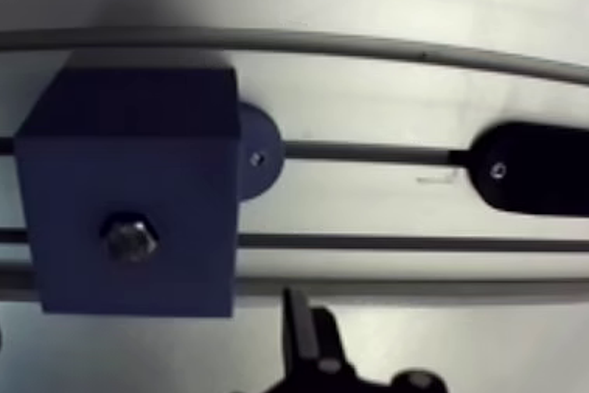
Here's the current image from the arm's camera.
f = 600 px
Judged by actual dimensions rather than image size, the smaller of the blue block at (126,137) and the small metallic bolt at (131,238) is the small metallic bolt.
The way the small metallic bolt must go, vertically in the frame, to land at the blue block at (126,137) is up.
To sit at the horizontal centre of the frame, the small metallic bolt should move right.
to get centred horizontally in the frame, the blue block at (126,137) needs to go right.
